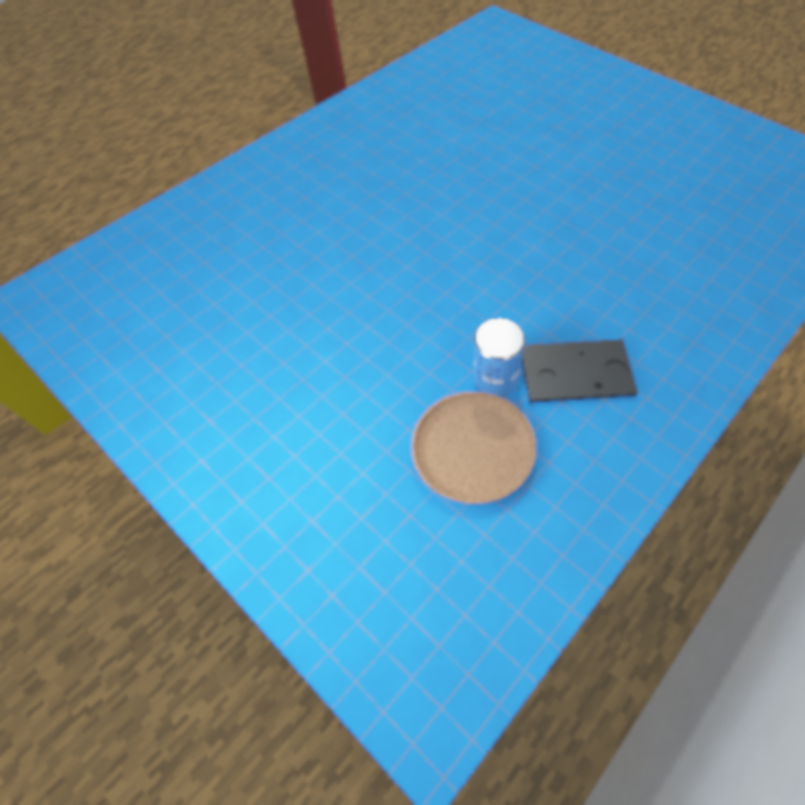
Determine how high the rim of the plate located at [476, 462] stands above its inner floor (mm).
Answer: 16 mm
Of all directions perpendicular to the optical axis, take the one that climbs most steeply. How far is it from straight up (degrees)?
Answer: 58 deg
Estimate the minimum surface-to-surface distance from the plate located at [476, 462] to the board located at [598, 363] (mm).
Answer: 31 mm
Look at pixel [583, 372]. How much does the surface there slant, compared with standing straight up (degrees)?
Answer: 90 deg
